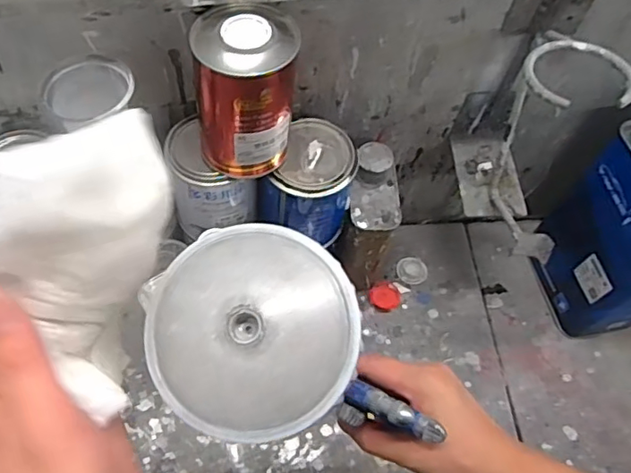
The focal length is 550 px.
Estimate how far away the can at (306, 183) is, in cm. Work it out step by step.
Endpoints: (333, 124), (291, 229)
Actual span ~ 13.7 cm
Span in pixels = sqrt((333 - 291)**2 + (229 - 124)**2) = 113 px
Distance from the camera = focal length * actual span / span in pixels = 550 * 13.7 / 113 = 66.7 cm
